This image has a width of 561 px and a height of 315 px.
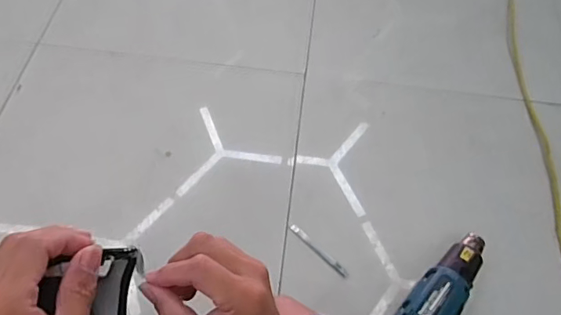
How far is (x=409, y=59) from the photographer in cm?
111.2

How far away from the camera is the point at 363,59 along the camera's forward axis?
1107 mm

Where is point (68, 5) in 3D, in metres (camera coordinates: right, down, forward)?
(-0.508, -0.363, 1.144)

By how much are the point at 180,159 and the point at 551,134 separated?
773mm

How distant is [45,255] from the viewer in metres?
0.276

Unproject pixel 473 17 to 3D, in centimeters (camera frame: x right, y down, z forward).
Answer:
(46.9, -33.9, 115.9)

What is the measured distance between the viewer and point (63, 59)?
41.75 inches

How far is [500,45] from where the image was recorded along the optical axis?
1.103 m

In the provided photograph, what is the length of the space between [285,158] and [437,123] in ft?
1.010

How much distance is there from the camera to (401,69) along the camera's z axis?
1101mm

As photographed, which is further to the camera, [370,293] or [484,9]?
[484,9]

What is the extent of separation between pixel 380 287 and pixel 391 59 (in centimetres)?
55.1

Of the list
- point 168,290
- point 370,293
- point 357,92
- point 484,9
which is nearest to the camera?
point 168,290

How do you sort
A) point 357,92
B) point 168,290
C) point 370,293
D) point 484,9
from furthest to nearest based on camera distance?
point 484,9 → point 357,92 → point 370,293 → point 168,290

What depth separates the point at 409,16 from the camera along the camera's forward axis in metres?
1.172

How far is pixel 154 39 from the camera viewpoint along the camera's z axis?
1.158 meters

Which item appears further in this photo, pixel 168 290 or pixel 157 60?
pixel 157 60

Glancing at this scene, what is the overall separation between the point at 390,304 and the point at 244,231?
270 millimetres

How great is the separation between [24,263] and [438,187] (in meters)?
0.790

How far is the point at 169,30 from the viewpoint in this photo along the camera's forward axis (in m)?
1.175

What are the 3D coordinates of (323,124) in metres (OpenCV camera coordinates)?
(0.096, -0.073, 1.051)

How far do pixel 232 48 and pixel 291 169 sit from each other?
409 mm

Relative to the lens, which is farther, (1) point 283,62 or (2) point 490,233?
(1) point 283,62
